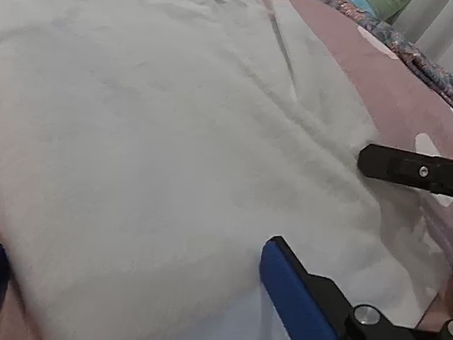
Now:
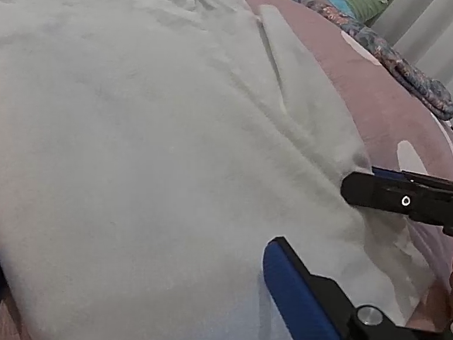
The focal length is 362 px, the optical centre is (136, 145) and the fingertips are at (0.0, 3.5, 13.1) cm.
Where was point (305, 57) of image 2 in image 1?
[318, 48]
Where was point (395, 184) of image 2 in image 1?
[412, 155]
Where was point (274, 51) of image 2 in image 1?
[285, 42]
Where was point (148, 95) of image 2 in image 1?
[155, 83]
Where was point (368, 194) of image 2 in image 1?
[384, 166]
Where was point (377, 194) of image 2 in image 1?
[393, 165]
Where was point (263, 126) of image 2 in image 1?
[272, 114]
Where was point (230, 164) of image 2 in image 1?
[237, 151]
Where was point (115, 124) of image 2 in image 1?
[121, 110]
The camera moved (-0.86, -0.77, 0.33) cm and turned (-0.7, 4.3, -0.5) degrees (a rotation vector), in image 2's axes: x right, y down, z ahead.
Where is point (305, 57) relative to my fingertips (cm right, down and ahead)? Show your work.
In image 1: (318, 48)
Lens distortion: too large to triangulate
Estimated depth ≈ 22.4 cm
Right of the camera ≈ 11.6 cm
Down from the camera ≈ -6.0 cm
Offset = (right, down, depth) − fingertips = (11.6, -6.0, 22.4) − (0.0, 3.5, 13.1) = (11.6, -9.5, 9.3) cm
If I closed now, would that point be between the fingertips? no
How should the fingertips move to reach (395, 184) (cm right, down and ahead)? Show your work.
In image 1: (412, 155)
Lens distortion: too large to triangulate
Estimated depth ≈ 16.0 cm
Right of the camera ≈ 14.2 cm
Down from the camera ≈ 2.1 cm
Offset = (right, down, depth) − fingertips = (14.2, 2.1, 16.0) − (0.0, 3.5, 13.1) = (14.2, -1.4, 2.9) cm
If I closed now, would that point be between the fingertips? no
